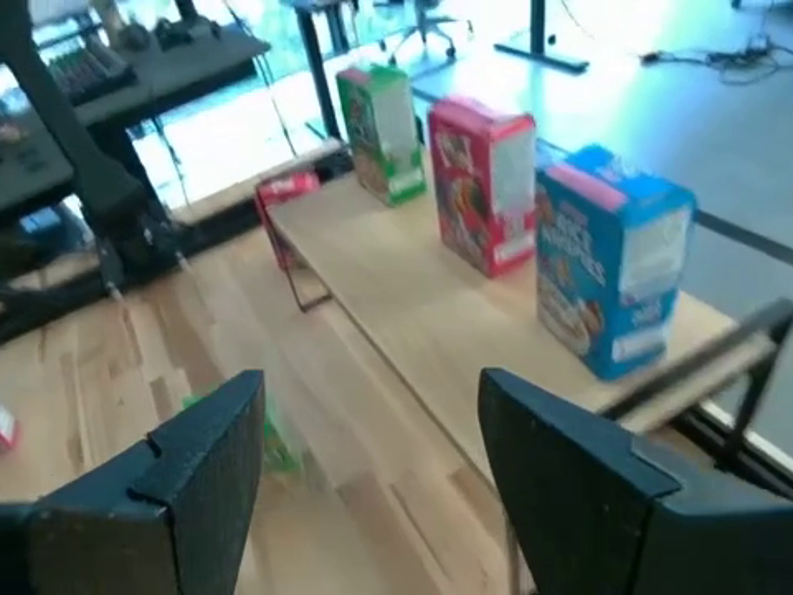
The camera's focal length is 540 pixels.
Question: Measuring x from the photo's centre, increasing to the right, is the blue cereal box seen at (617, 212)'s horizontal error negative or positive?
Answer: positive

Question: Suppose the planner mirrors the frame horizontally. Which side, right or left, holds the blue cereal box seen at (617, 212)?
Answer: left

